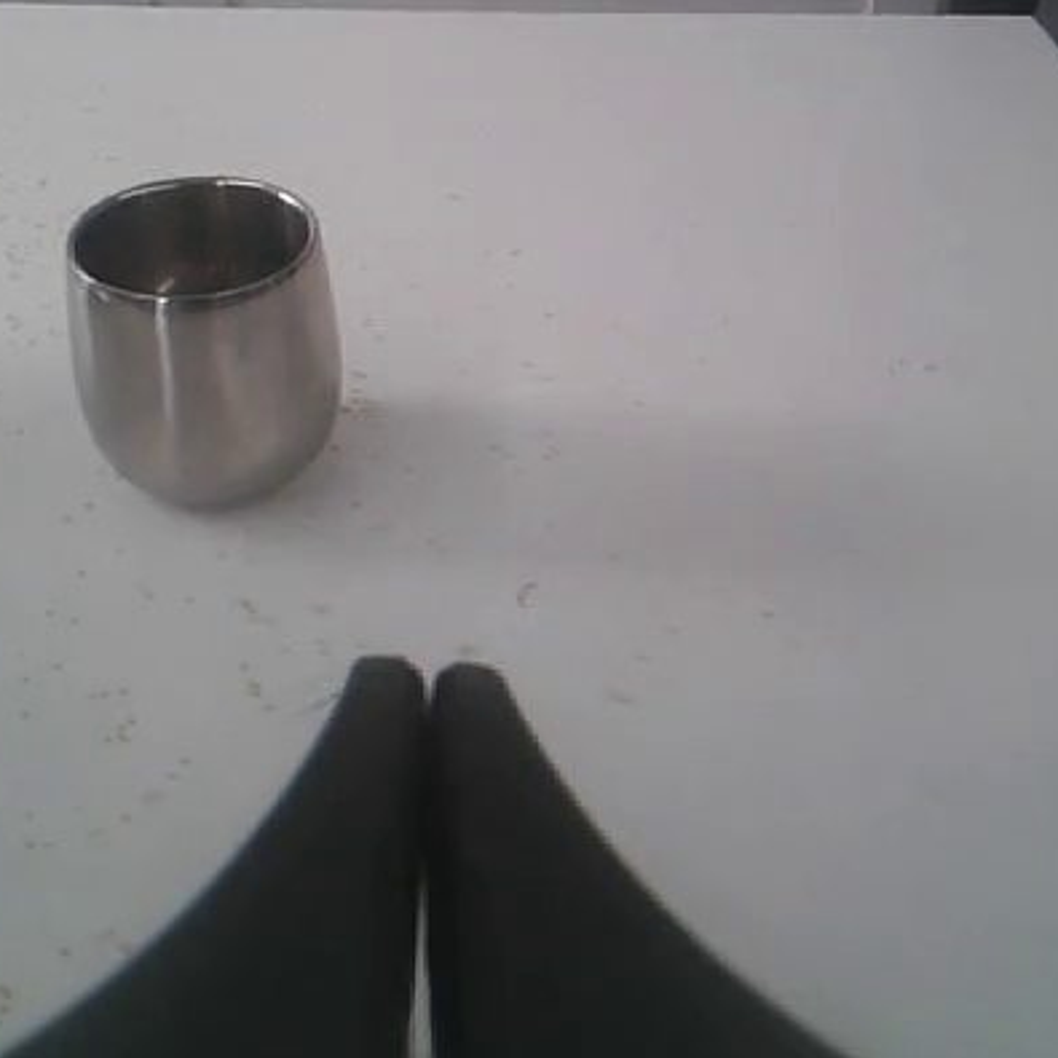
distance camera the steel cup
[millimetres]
352 mm
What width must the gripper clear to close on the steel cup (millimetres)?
74 mm
